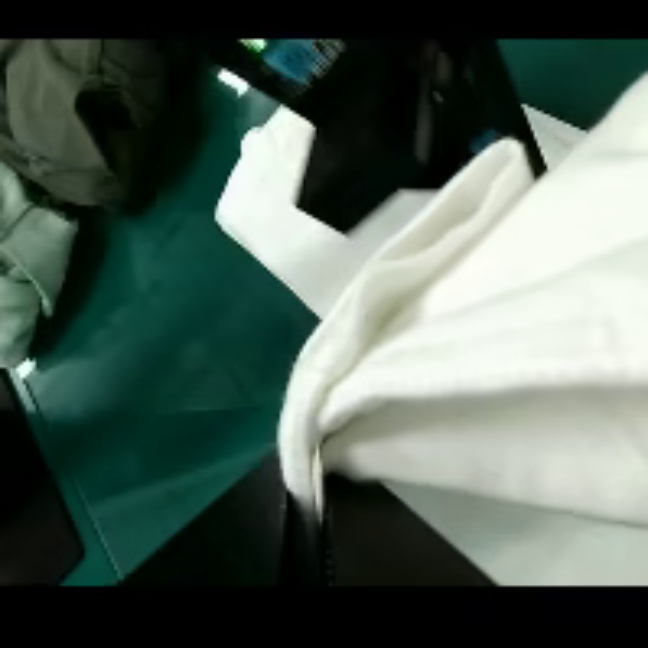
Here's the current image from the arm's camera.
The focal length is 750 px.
### The surface at (24, 307): more than 10 inches from the lens or not? Reply YES or NO.
YES

### Between the surface at (245, 545) and the surface at (219, 161), what's closest to the camera?
The surface at (245, 545)

### Tell me the distance from the viewpoint to the surface at (229, 112). (Unit: inches) Spell it out.
Twenty-two inches

### What's the depth of the surface at (213, 395) in this frame? (Unit: inches) Spell it out.
Twenty-two inches

### How far into the scene is the surface at (151, 503), counting from the camera? (Unit: inches) Spell it out.
Twenty-two inches

### If you measured straight from the surface at (213, 395) to the surface at (219, 161) with a ruler, what would you get? (Unit: inches) Spell it out.
Seven inches

